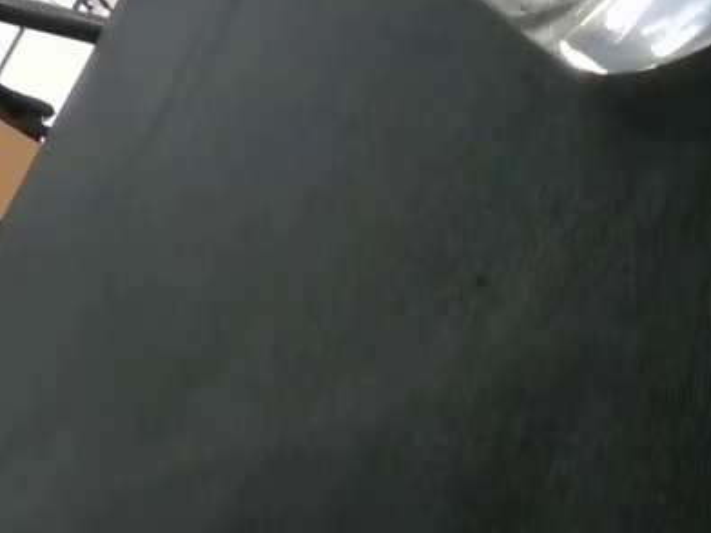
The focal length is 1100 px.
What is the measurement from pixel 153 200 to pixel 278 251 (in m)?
0.128

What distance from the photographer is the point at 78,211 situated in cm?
44.6

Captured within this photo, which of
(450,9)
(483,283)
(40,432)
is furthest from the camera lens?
(40,432)

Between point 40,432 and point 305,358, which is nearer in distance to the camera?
point 305,358

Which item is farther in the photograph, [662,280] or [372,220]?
[372,220]

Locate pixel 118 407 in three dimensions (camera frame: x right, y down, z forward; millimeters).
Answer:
(-59, 35, 273)

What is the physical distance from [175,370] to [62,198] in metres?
0.263

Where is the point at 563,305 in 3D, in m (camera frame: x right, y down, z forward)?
(0.027, 0.005, 0.144)

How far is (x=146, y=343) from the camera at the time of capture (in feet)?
0.925

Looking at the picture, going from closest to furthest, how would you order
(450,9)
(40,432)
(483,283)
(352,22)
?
(483,283)
(450,9)
(352,22)
(40,432)

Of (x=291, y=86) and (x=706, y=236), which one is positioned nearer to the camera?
(x=706, y=236)

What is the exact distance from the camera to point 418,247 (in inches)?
7.29

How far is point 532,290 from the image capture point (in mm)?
151

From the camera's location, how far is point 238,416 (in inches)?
8.25

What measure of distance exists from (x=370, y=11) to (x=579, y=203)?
13.1 cm

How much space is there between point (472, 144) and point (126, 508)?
10.9 cm

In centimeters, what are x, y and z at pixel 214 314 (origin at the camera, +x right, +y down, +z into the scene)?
(-3.2, 1.1, 25.1)

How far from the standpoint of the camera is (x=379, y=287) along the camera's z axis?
190 mm

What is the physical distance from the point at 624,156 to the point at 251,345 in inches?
3.83

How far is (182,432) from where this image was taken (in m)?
0.228

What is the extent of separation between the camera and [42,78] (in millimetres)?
3319

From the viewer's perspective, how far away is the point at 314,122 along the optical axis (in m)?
0.262

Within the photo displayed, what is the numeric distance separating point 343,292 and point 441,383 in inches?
1.81
